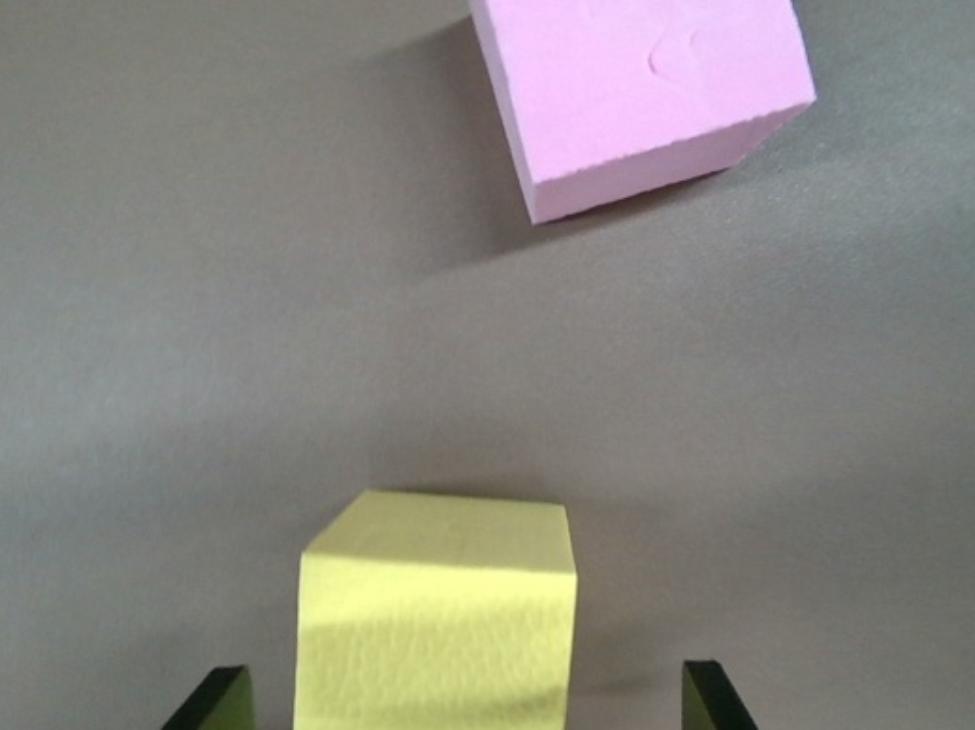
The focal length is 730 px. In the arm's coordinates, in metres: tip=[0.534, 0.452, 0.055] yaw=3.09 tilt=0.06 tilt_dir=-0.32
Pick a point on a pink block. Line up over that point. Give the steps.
Pink block: pixel (644, 70)
Where the gripper would land: (468, 676)
Gap right in the image ≈ 0.038 m
Gap up in the image ≈ 0.129 m
Image right, in the arm's axes = (cos(yaw), sin(yaw)) = (cos(3.09), sin(3.09)) = (-0.999, 0.052)
Image up, in the arm's axes = (-sin(yaw), cos(yaw)) = (-0.052, -0.999)
Move = gap right × image right + gap up × image up = 0.038 × (-0.999, 0.052) + 0.129 × (-0.052, -0.999) = (-0.045, -0.127) m
Target = tip + move = (0.534, 0.452) + (-0.045, -0.127) = (0.489, 0.325) m
Length of the move = √((-0.045)² + (-0.127)²) = 0.135 m
Lined up to begin with (within 0.02 m)? 0.135 ≥ 0.02, so no
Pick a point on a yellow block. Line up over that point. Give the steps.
Yellow block: pixel (433, 597)
Where the gripper would land: (468, 676)
Gap right in the image ≈ -0.006 m
Gap up in the image ≈ 0.021 m
Image right, in the arm's axes = (cos(yaw), sin(yaw)) = (cos(3.09), sin(3.09)) = (-0.999, 0.052)
Image up, in the arm's axes = (-sin(yaw), cos(yaw)) = (-0.052, -0.999)
Move = gap right × image right + gap up × image up = -0.006 × (-0.999, 0.052) + 0.021 × (-0.052, -0.999) = (0.005, -0.021) m
Target = tip + move = (0.534, 0.452) + (0.005, -0.021) = (0.539, 0.431) m
Length of the move = √(0.005² + (-0.021)²) = 0.022 m
Lined up to begin with (within 0.02 m)? 0.022 ≥ 0.02, so no
